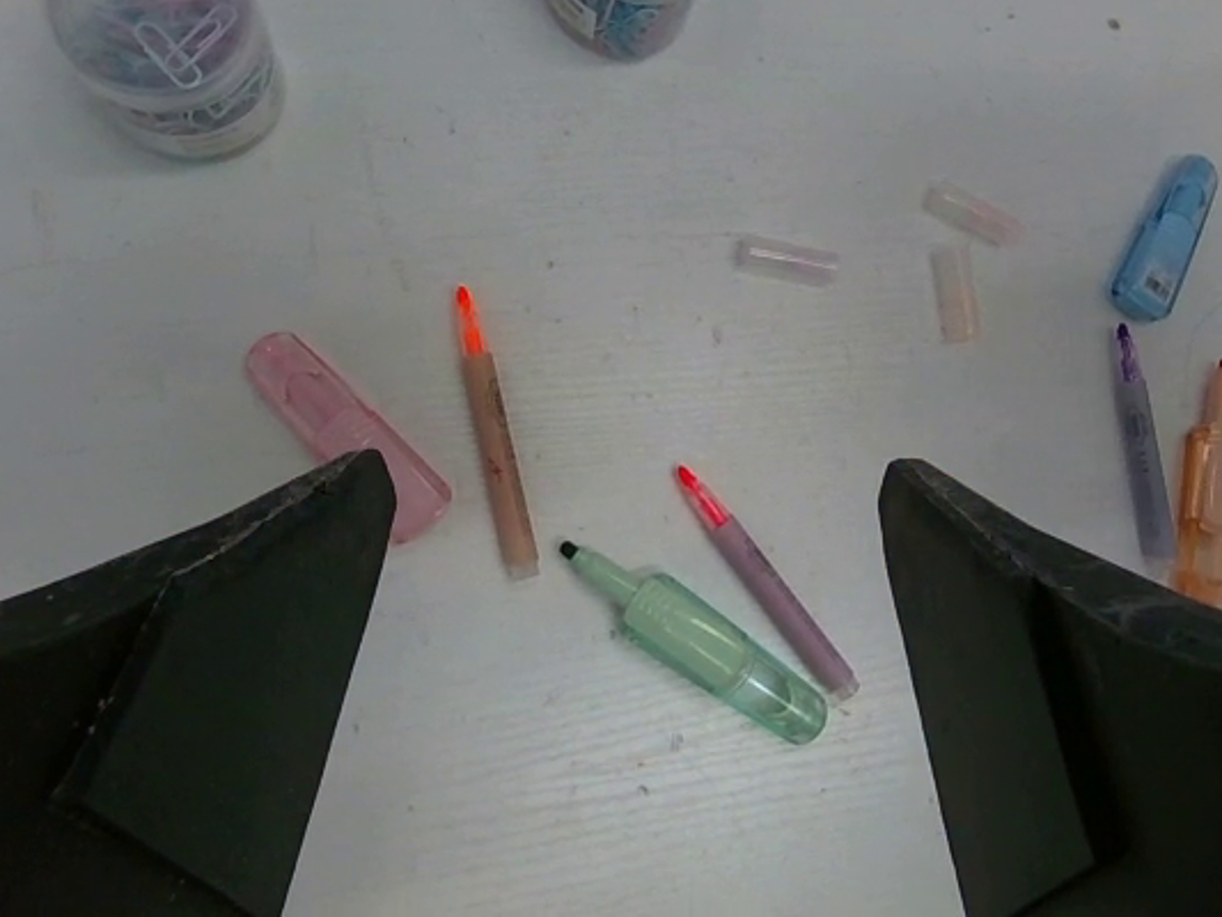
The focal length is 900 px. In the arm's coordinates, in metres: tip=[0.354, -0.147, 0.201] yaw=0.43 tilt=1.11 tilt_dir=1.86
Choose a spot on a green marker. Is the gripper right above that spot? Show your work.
Green marker: pixel (693, 624)
Going straight down, the gripper lands at: (520, 523)
Offset right in the picture ≈ 0.061 m
Offset up in the picture ≈ -0.035 m
Picture right, in the arm's axes = (cos(yaw), sin(yaw)) = (cos(0.43), sin(0.43)) = (0.909, 0.417)
Picture up, in the arm's axes = (-sin(yaw), cos(yaw)) = (-0.417, 0.909)
Move = offset right * picture right + offset up * picture up = 0.061 * (0.909, 0.417) + (-0.035) * (-0.417, 0.909) = (0.070, -0.006) m
Goal = tip + move = (0.354, -0.147) + (0.070, -0.006) = (0.424, -0.153) m
Length of the move = sqrt(0.070^2 + (-0.006)^2) = 0.070 m
Lined up (within 0.02 m)? 0.070 >= 0.02, so no
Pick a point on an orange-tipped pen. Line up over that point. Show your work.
Orange-tipped pen: pixel (494, 439)
Going straight down, the gripper lands at: (520, 523)
Offset right in the picture ≈ -0.011 m
Offset up in the picture ≈ 0.029 m
Picture right, in the arm's axes = (cos(yaw), sin(yaw)) = (cos(0.43), sin(0.43)) = (0.909, 0.417)
Picture up, in the arm's axes = (-sin(yaw), cos(yaw)) = (-0.417, 0.909)
Move = offset right * picture right + offset up * picture up = -0.011 * (0.909, 0.417) + 0.029 * (-0.417, 0.909) = (-0.022, 0.022) m
Goal = tip + move = (0.354, -0.147) + (-0.022, 0.022) = (0.332, -0.125) m
Length of the move = sqrt((-0.022)^2 + 0.022^2) = 0.031 m
Lined up to begin with (within 0.02 m)? 0.031 >= 0.02, so no
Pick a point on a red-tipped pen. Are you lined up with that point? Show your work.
Red-tipped pen: pixel (766, 581)
Going straight down, the gripper lands at: (520, 523)
Offset right in the picture ≈ 0.090 m
Offset up in the picture ≈ -0.019 m
Picture right, in the arm's axes = (cos(yaw), sin(yaw)) = (cos(0.43), sin(0.43)) = (0.909, 0.417)
Picture up, in the arm's axes = (-sin(yaw), cos(yaw)) = (-0.417, 0.909)
Move = offset right * picture right + offset up * picture up = 0.090 * (0.909, 0.417) + (-0.019) * (-0.417, 0.909) = (0.090, 0.020) m
Goal = tip + move = (0.354, -0.147) + (0.090, 0.020) = (0.444, -0.127) m
Length of the move = sqrt(0.090^2 + 0.020^2) = 0.092 m
Lined up (within 0.02 m)? 0.092 >= 0.02, so no
